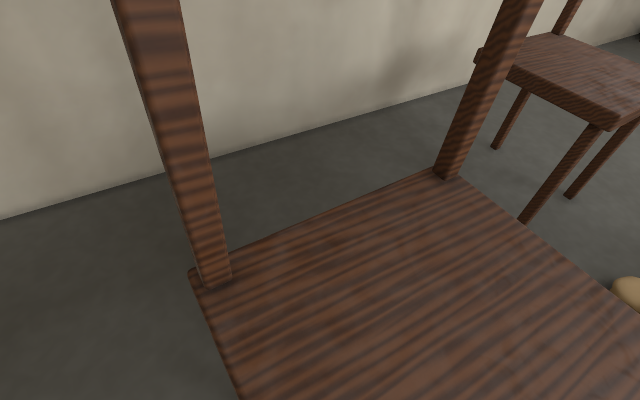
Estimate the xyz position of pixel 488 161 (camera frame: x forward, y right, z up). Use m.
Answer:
(1.485, 0.743, 0.170)

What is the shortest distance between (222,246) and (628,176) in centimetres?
186.3

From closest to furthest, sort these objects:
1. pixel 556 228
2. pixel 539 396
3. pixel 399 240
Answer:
pixel 539 396 → pixel 399 240 → pixel 556 228

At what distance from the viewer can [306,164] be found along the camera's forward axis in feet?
4.49

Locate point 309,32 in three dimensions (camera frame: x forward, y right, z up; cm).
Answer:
(122.3, -3.8, 60.8)

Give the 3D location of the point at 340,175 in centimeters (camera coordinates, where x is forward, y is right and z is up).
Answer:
(133.7, 8.1, 9.7)

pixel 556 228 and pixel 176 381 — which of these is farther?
pixel 556 228

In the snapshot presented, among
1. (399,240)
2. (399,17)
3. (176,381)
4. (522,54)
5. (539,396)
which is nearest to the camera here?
(539,396)

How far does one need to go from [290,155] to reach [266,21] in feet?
1.64

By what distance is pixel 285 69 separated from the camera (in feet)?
4.16

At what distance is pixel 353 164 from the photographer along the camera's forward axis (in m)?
1.39

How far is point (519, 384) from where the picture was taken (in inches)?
14.29

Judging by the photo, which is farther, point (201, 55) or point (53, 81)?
point (201, 55)

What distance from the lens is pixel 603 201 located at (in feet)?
4.46

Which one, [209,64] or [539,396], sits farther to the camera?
[209,64]

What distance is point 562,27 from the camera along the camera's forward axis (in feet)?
3.87

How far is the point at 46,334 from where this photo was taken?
831 mm

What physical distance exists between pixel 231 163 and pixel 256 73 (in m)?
0.35

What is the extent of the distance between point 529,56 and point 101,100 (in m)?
1.30

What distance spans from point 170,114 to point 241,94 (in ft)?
3.49

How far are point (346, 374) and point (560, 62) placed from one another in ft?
3.75

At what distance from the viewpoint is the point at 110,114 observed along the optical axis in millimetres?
1032

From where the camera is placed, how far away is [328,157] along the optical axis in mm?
1411
